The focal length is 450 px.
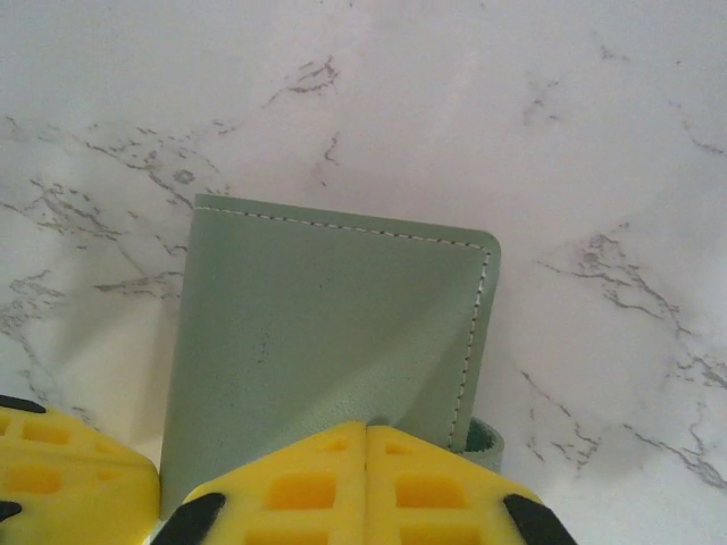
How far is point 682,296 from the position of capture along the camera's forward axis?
10.8 cm

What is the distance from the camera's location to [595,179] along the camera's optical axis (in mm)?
109

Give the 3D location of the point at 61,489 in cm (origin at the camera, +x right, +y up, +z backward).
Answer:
(-6.3, -4.5, -9.3)

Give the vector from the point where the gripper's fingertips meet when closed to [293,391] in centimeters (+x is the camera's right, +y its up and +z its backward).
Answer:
(-1.7, 1.0, -0.9)

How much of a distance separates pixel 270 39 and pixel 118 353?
0.320 ft

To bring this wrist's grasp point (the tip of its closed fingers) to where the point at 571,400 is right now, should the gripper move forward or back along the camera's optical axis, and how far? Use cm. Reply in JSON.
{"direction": "forward", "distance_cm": 2.0}

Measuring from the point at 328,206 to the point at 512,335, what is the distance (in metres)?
0.058

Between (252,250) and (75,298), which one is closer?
(252,250)

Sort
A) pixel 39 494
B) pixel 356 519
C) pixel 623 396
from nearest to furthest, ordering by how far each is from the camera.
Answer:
pixel 356 519
pixel 39 494
pixel 623 396

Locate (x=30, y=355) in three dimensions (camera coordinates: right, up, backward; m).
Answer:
(-0.099, -0.024, -0.132)

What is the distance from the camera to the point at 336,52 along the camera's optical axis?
116 mm

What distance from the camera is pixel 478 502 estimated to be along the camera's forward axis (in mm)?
62

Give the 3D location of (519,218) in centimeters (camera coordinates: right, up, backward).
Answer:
(3.9, 1.5, -11.2)

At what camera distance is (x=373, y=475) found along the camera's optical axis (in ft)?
0.227

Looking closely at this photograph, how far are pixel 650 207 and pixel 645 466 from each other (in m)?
0.065

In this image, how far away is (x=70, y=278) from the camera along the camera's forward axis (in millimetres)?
129

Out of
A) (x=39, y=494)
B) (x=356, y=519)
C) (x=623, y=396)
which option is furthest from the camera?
(x=623, y=396)

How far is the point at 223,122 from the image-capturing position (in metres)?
0.121

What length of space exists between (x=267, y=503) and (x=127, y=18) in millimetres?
130

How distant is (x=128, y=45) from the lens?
12.3cm

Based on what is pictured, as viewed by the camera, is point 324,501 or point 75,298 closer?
point 324,501

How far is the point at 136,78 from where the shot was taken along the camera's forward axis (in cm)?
12.3

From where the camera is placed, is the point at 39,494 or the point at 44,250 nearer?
the point at 39,494

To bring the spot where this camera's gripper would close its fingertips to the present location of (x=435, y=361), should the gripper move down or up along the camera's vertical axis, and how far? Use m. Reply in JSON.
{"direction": "up", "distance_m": 0.018}

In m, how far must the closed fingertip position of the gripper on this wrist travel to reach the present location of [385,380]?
0.015

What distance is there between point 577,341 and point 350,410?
0.196 feet
